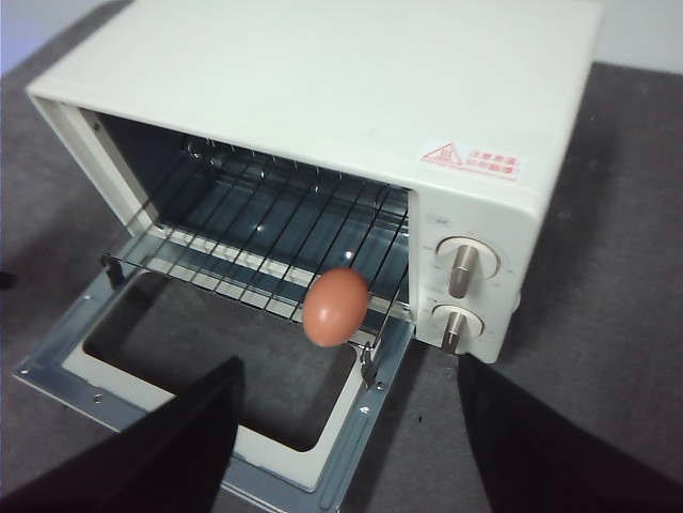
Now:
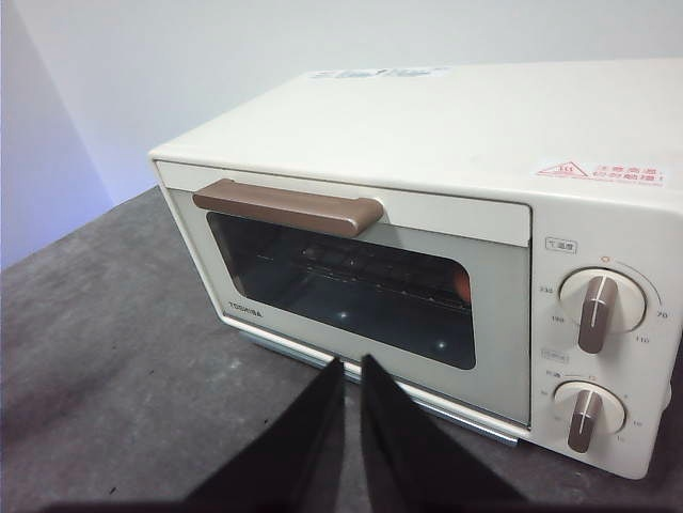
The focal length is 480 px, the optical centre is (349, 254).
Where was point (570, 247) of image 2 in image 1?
[445, 222]
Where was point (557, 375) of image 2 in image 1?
[435, 301]
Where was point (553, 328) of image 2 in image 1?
[432, 272]
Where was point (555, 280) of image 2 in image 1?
[434, 242]
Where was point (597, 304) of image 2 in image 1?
[461, 270]
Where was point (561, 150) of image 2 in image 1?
[444, 126]
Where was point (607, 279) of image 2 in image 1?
[471, 248]
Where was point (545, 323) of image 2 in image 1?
[427, 269]
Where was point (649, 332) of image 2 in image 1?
[500, 281]
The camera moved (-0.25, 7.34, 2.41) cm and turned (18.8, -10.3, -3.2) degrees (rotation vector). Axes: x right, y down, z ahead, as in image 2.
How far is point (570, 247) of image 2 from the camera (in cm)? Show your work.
Match in image 1: (445, 222)
Lens distortion: small
Corrected for the turn = (445, 222) rotated by (-18.8, 10.3, 3.2) degrees = (542, 394)
Parallax in y = 394 − 247 = 147 px
Pixels from centre = 394 − 254 = 140 px
Depth = (focal length × move down − pixels from centre × move ahead) ÷ parallax = (480 × 7.34 − 140 × 2.41) ÷ 147 = (3523.2 − 337.4) ÷ 147 = 3185.8 ÷ 147 = 21.7 cm
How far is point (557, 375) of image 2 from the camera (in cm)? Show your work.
Match in image 1: (435, 301)
Lens distortion: small
Corrected for the turn = (435, 301) rotated by (-18.8, 10.3, 3.2) degrees = (534, 488)
Parallax in y = 488 − 375 = 113 px
Pixels from centre = 488 − 254 = 234 px
Depth = (focal length × move down − pixels from centre × move ahead) ÷ parallax = (480 × 7.34 − 234 × 2.41) ÷ 113 = (3523.2 − 563.94) ÷ 113 = 2959.26 ÷ 113 = 26.2 cm
